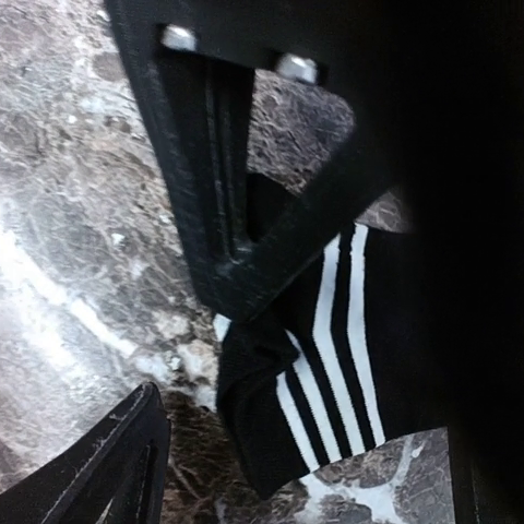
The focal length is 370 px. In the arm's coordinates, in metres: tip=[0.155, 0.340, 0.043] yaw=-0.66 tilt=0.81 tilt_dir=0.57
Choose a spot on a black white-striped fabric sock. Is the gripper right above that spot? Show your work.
Black white-striped fabric sock: pixel (324, 377)
Going straight down, the gripper lands at: (272, 375)
Offset right in the picture ≈ 0.018 m
Offset up in the picture ≈ -0.002 m
Picture right, in the arm's axes = (cos(yaw), sin(yaw)) = (cos(-0.66), sin(-0.66)) = (0.790, -0.613)
Picture up, in the arm's axes = (-sin(yaw), cos(yaw)) = (0.613, 0.790)
Move = offset right * picture right + offset up * picture up = 0.018 * (0.790, -0.613) + (-0.002) * (0.613, 0.790) = (0.013, -0.013) m
Goal = tip + move = (0.155, 0.340) + (0.013, -0.013) = (0.168, 0.327) m
Length of the move = sqrt(0.013^2 + (-0.013)^2) = 0.018 m
Lined up (within 0.02 m)? 0.018 < 0.02, so yes
